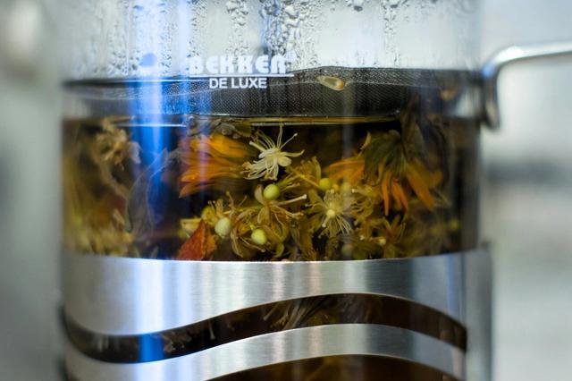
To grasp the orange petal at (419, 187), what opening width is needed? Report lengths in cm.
0.3 centimetres

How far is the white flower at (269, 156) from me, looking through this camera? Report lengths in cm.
21.3 centimetres

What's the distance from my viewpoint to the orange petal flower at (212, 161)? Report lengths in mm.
215 millimetres

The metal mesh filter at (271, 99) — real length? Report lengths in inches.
3.5 inches

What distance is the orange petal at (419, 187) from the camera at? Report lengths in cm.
22.7 centimetres

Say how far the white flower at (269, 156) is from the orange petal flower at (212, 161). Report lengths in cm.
1.3 centimetres

